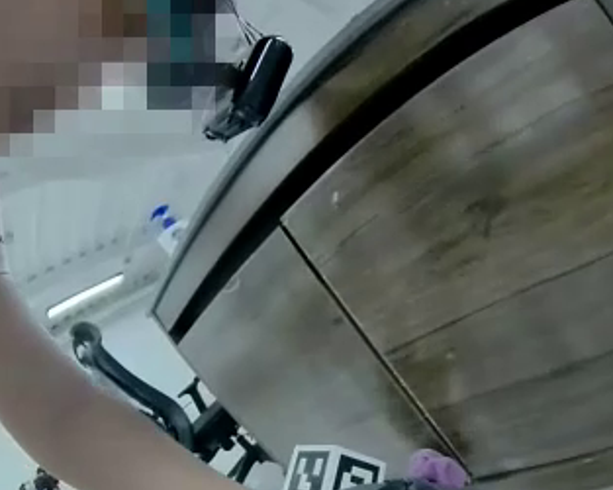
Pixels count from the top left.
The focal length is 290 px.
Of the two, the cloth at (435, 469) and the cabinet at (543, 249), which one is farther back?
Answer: the cloth
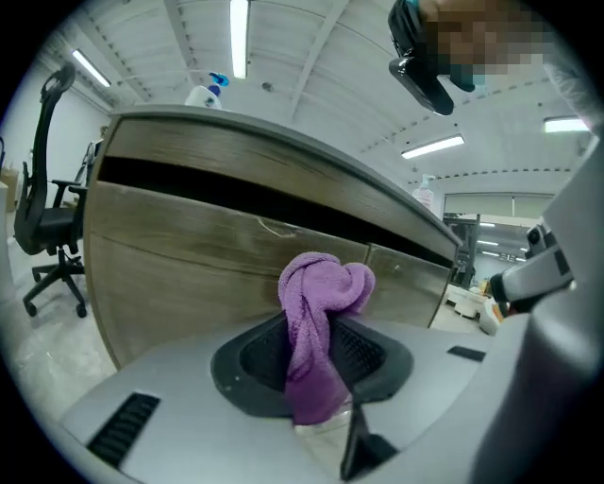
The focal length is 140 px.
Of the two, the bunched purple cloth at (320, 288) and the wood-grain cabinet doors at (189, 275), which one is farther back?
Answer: the wood-grain cabinet doors
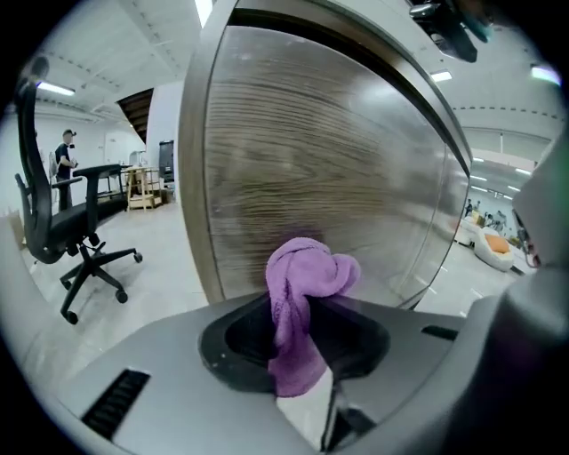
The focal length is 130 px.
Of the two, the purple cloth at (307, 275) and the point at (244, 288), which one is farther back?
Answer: the point at (244, 288)
